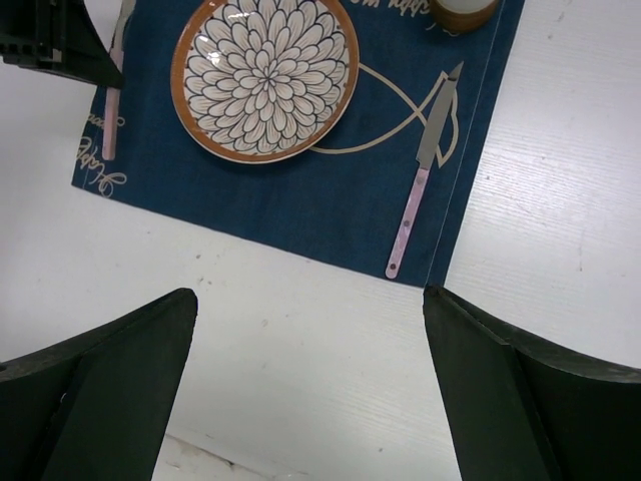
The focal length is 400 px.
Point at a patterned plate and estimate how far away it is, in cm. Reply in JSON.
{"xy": [265, 69], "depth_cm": 43.7}
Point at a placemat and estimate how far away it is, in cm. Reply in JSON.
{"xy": [328, 204], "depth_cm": 42.4}
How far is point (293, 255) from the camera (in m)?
0.431
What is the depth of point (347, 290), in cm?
41.8
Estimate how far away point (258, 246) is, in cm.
43.9
